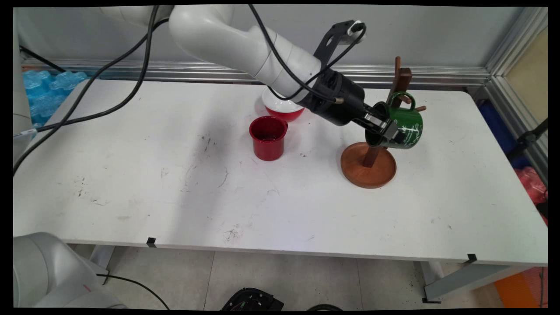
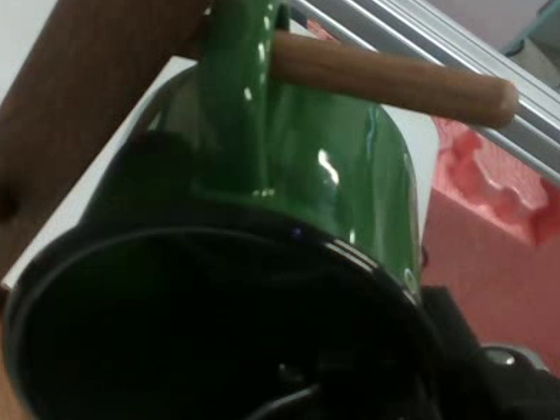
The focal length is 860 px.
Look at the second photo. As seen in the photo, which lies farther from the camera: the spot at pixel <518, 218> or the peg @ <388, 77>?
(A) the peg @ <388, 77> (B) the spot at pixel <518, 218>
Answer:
B
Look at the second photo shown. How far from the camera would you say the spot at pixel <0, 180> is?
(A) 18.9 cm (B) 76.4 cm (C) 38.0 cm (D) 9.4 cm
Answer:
A
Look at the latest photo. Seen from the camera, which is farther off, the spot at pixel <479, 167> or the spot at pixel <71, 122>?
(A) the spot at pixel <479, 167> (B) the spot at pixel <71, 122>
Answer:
A
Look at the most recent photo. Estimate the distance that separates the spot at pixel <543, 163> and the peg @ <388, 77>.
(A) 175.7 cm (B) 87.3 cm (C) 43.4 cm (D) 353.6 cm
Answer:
B
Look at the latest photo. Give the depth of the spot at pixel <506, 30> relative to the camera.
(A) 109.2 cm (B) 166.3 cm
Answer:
A
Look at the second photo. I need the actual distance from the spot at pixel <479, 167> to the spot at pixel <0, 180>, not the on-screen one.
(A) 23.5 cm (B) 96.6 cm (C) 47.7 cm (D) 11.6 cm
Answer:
B
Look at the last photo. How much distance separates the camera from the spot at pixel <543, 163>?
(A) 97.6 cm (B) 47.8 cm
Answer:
A
